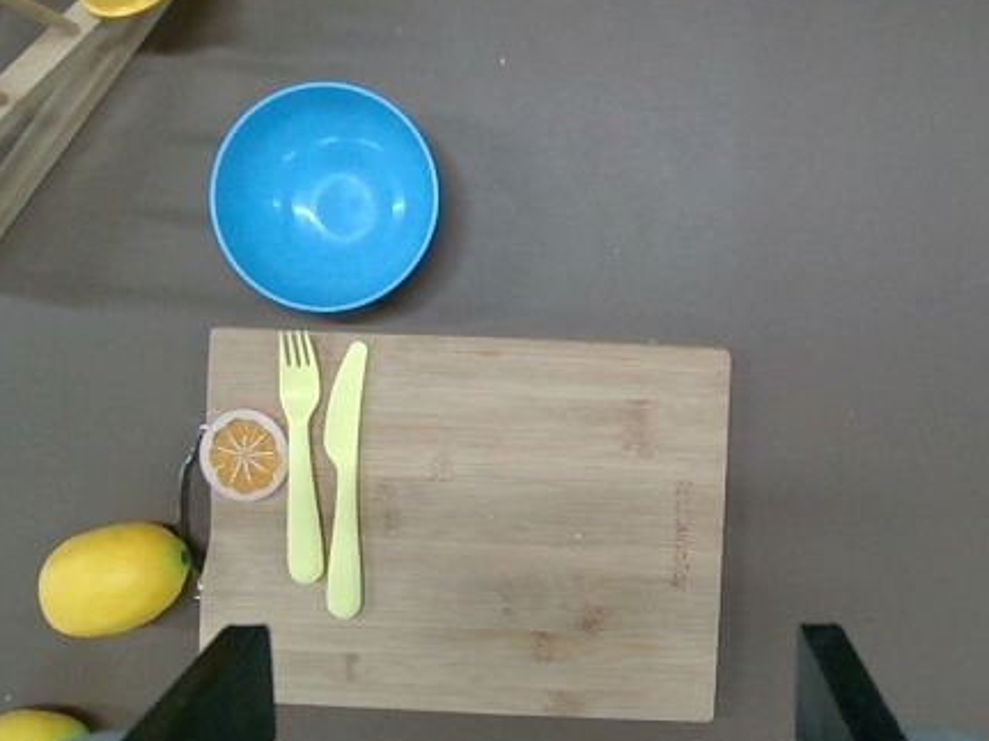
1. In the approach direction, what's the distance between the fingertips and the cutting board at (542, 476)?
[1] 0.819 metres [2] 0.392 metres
2
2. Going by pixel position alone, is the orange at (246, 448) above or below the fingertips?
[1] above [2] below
1
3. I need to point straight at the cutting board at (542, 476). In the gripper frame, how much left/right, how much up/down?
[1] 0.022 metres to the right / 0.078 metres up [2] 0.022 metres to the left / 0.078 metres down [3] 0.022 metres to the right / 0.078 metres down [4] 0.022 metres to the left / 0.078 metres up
2
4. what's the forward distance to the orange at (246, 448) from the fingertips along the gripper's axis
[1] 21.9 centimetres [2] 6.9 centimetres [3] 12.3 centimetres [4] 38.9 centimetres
4
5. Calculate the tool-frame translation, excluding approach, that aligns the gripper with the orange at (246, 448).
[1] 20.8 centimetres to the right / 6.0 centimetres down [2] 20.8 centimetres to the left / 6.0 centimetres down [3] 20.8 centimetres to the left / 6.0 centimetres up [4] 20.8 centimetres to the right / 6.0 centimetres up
2
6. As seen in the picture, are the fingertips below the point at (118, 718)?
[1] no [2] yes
1
